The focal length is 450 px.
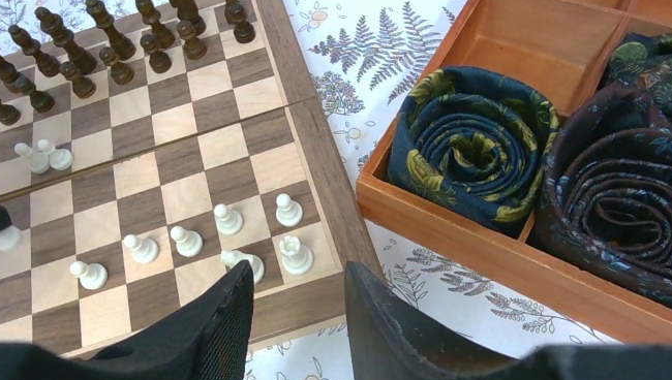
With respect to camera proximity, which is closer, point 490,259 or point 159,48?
point 490,259

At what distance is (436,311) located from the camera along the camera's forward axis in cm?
25.9

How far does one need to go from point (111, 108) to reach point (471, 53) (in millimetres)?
266

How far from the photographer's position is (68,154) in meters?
0.30

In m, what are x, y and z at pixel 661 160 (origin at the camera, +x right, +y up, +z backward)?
(0.162, 0.014, -0.235)

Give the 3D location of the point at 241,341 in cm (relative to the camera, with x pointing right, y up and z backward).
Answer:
(-2.5, -4.0, -11.5)

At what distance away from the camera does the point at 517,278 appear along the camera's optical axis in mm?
245

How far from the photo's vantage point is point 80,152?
0.994ft

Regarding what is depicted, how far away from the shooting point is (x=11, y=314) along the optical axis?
0.826 ft

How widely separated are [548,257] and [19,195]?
331 mm

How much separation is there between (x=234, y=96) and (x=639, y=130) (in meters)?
0.24

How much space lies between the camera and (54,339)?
243mm

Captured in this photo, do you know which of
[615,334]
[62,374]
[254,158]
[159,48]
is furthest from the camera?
[159,48]

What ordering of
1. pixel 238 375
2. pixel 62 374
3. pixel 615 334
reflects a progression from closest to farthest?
pixel 62 374 < pixel 238 375 < pixel 615 334

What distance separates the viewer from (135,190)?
285 millimetres

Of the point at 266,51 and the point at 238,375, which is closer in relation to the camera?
the point at 238,375

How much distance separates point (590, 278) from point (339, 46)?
0.797 ft

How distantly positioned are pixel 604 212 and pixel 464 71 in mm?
105

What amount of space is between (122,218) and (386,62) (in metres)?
0.22

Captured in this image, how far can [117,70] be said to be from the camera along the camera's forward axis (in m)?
0.33

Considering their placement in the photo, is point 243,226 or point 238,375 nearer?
point 238,375

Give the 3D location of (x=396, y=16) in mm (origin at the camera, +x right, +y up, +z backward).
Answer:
(47, 139, -370)

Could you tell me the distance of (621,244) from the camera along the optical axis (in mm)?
241
